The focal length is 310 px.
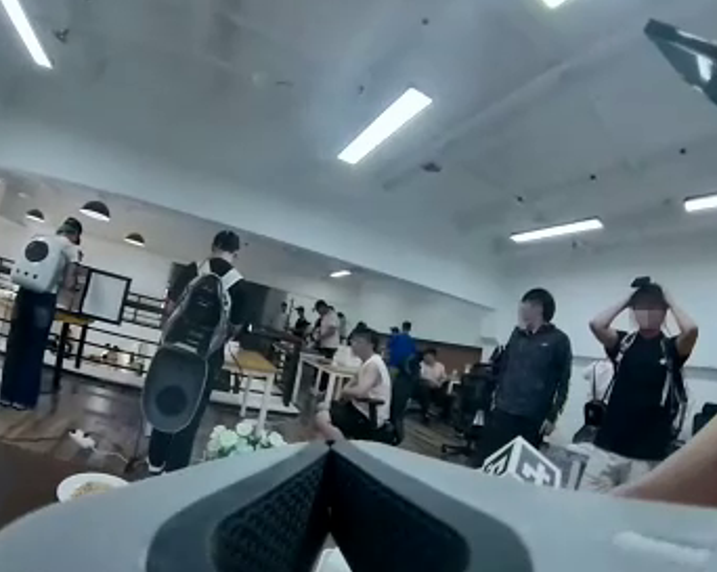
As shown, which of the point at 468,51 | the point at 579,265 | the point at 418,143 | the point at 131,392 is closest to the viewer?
the point at 468,51

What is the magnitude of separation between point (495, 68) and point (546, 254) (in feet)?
11.336

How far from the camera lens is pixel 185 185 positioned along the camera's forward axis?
3.395 m

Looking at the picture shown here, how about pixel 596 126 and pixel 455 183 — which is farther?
pixel 455 183

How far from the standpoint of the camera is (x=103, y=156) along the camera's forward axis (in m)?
2.952

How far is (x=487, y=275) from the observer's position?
541.8cm

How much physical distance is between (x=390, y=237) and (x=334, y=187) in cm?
108.8

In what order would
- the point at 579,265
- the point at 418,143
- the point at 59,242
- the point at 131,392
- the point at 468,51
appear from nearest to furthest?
the point at 59,242 → the point at 468,51 → the point at 131,392 → the point at 418,143 → the point at 579,265

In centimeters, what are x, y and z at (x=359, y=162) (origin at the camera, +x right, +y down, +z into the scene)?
(2.7, -171.8, 423.1)

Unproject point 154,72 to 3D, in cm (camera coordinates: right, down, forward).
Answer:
(-238.1, -257.3, 290.5)

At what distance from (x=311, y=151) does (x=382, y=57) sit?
1777 millimetres

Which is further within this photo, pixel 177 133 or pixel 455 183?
pixel 455 183

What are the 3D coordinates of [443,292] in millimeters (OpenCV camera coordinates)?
(1339, 98, 4935)

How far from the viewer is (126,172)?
121.44 inches

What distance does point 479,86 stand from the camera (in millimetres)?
2627

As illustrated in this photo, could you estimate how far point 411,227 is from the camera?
4.762 metres

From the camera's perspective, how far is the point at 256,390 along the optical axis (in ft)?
13.841

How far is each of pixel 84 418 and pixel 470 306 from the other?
5873mm

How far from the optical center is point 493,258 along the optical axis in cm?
552.4

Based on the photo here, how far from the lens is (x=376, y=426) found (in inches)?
95.32

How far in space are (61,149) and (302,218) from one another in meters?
3.187

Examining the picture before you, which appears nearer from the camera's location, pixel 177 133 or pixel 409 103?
pixel 409 103

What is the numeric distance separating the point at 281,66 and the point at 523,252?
471.0 cm
